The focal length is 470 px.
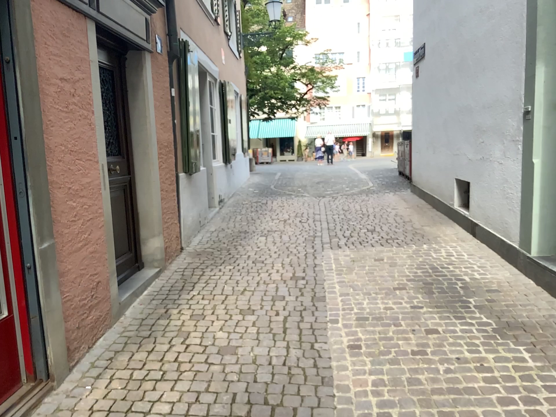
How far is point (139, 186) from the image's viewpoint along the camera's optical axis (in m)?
4.27

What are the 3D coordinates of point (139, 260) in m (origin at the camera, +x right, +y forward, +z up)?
(-1.24, 4.29, -0.48)

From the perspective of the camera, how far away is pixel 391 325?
10.4 ft

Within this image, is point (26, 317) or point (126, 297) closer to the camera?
point (26, 317)

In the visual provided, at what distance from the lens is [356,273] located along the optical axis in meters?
4.27

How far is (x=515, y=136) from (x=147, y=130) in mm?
3315

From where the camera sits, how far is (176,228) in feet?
16.3

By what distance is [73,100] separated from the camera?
2.85 m

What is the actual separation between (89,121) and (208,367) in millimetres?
1726

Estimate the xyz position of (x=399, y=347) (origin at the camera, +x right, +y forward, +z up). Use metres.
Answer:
(0.78, 2.86, -0.85)

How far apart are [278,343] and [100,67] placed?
7.26 ft

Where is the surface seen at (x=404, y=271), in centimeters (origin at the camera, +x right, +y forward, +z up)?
(119, 423, -57)

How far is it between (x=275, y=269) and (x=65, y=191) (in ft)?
7.55

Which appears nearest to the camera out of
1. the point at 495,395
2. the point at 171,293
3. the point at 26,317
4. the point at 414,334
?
the point at 495,395

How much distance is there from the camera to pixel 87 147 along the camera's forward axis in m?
2.98

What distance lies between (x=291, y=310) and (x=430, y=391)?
4.32 feet

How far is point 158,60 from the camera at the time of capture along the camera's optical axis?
4480 mm

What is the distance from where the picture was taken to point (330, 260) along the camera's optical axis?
4.72m

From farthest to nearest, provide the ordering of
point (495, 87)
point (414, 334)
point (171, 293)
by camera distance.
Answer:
point (495, 87) > point (171, 293) > point (414, 334)

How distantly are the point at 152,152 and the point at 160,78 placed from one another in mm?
756

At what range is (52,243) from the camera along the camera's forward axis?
8.24ft

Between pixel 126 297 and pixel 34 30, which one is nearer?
pixel 34 30

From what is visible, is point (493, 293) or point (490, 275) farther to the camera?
point (490, 275)
